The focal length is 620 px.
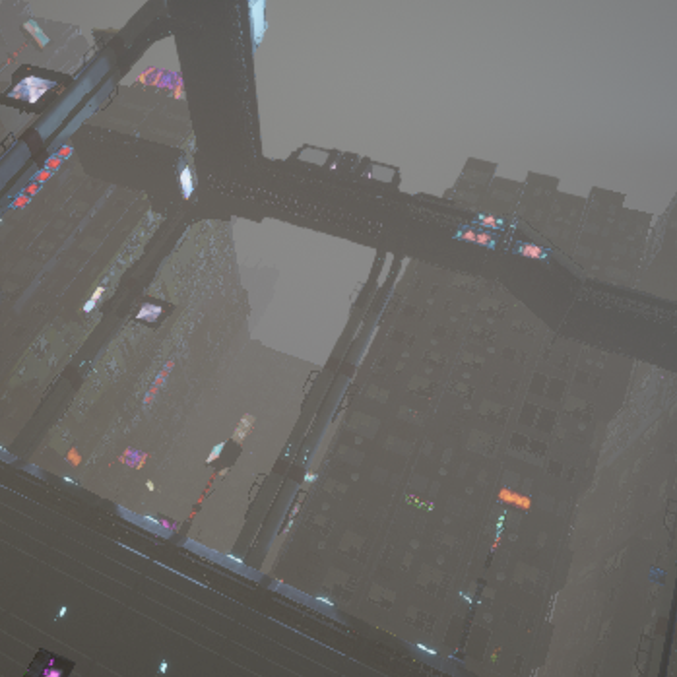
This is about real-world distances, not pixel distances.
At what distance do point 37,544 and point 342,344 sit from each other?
82.9 ft

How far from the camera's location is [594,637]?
52.9m

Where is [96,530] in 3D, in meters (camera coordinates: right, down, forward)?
(-14.50, 11.48, 34.43)

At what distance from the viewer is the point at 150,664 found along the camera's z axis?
99.2ft

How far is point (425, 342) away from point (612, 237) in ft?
65.6

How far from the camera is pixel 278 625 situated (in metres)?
31.6

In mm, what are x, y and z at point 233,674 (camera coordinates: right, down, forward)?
(-5450, 17426, 30055)

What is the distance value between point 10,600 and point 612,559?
150 ft

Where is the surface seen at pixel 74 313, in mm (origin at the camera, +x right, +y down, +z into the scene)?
(-26026, -2369, 58495)

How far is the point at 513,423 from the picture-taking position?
50.1 meters

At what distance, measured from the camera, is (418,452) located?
48378mm

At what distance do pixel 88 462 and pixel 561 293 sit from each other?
55.3m

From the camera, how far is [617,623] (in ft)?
151

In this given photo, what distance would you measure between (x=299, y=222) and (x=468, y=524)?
27151 mm

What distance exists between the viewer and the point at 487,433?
51.3 metres

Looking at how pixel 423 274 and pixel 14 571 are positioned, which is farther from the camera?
pixel 423 274

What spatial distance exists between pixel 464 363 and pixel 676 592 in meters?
28.1

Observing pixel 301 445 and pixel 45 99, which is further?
pixel 301 445

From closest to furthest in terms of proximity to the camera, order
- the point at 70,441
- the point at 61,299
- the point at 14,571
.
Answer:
the point at 14,571 → the point at 61,299 → the point at 70,441

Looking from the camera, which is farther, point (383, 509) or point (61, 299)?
point (61, 299)

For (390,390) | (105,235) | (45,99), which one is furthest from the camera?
(105,235)

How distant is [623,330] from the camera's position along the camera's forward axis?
43.9 metres

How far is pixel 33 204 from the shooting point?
6295 centimetres
